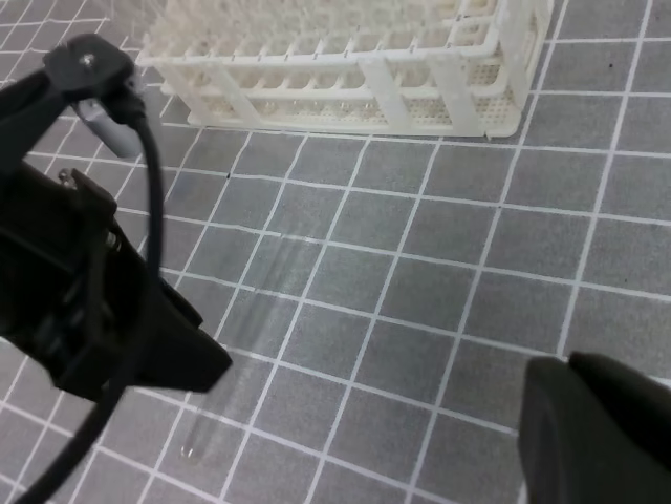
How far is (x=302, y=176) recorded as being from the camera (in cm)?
41.5

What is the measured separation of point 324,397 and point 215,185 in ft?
0.598

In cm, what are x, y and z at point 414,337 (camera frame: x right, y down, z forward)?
(4.7, 3.5, 33.0)

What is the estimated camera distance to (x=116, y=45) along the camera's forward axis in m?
0.579

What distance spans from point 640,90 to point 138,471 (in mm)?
343

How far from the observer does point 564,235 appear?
1.054ft

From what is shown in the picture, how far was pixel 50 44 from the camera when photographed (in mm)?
628

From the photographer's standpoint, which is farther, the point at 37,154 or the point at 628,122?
the point at 37,154

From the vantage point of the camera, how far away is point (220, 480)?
0.337 m

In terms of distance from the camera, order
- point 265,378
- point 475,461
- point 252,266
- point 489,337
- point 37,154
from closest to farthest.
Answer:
point 475,461 → point 489,337 → point 265,378 → point 252,266 → point 37,154

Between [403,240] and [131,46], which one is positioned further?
[131,46]

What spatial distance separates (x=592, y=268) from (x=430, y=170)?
11.0 centimetres

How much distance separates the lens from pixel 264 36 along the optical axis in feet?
1.274

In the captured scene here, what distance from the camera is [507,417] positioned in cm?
29.2

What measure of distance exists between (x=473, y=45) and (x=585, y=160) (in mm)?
85

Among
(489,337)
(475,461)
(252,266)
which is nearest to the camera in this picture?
(475,461)

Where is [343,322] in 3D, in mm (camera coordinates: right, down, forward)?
(11, 29, 352)

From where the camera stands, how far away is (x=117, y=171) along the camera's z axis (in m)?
0.491

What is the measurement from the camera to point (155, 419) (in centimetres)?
37.2

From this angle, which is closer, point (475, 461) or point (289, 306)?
point (475, 461)

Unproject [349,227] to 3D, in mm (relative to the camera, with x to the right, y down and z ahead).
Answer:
(15, -26, 380)

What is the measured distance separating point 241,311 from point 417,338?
113 mm

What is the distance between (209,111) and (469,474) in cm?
30.3
